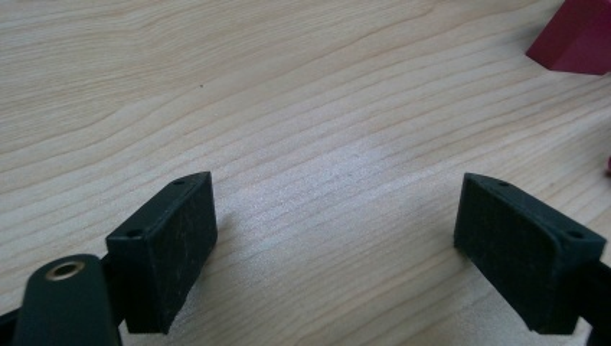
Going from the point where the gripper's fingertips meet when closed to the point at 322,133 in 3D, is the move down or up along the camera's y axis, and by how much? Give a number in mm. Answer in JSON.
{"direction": "up", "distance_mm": 23}

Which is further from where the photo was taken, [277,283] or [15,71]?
[15,71]

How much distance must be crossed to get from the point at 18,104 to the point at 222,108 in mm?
85

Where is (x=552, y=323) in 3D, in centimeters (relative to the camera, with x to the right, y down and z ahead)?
(4.7, 2.9, 5.9)

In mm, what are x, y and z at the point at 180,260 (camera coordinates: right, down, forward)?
(-26, 18, 66)

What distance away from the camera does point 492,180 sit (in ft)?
0.265

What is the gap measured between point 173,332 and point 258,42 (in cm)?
12.3

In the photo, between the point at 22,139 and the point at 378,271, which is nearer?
the point at 378,271

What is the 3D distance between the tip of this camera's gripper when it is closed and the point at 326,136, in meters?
0.023

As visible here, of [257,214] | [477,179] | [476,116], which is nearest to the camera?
[477,179]

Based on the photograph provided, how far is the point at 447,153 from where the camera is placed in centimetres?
11.8

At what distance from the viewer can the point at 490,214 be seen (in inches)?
2.93

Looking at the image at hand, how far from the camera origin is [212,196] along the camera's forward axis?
0.088 m

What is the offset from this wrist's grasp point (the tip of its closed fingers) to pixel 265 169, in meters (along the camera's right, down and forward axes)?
(-0.024, -0.009, 0.001)

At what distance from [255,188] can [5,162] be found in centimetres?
9.4

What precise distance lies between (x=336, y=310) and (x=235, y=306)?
0.098ft

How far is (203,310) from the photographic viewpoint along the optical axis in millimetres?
91

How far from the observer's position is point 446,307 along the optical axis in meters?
0.092

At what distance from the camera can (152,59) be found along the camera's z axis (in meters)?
0.141

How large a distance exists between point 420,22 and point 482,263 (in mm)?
124

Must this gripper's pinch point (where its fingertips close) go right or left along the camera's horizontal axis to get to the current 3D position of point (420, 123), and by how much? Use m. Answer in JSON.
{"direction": "right", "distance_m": 0.036}

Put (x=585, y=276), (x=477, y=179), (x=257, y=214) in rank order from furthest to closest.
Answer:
(x=257, y=214) → (x=477, y=179) → (x=585, y=276)

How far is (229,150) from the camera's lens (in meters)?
0.118

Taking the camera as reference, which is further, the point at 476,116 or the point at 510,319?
the point at 476,116

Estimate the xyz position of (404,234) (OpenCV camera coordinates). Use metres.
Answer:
(0.032, 0.020, 0.103)

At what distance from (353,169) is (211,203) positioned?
0.053 meters

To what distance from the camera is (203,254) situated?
0.080 meters
